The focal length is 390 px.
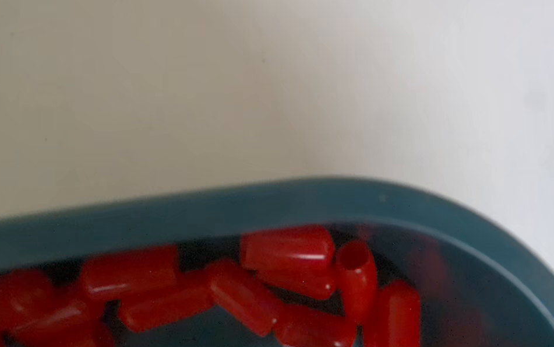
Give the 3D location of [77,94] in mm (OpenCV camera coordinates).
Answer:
(-52, -19, 112)

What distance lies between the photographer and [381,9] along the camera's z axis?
120mm

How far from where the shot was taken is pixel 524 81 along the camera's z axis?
0.401 ft

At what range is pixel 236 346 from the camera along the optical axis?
0.114m

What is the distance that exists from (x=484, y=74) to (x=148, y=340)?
127 millimetres

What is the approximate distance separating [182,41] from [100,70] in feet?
0.075

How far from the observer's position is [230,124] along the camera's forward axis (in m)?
0.115

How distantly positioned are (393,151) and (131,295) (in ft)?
0.274

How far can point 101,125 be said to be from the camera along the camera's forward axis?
0.369ft

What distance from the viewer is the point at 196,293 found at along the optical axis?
0.337 ft

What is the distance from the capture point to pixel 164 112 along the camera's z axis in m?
0.114

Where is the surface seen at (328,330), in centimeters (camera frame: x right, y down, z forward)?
(1.5, 4.2, 10.6)

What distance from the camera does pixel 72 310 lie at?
0.329ft

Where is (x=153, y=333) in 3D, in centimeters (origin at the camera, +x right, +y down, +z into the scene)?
(-3.5, 4.3, 11.2)

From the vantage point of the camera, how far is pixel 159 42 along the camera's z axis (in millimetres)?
114

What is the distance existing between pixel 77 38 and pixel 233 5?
4.2cm

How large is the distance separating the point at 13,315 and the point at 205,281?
4.5 centimetres

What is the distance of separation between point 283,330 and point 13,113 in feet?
0.292
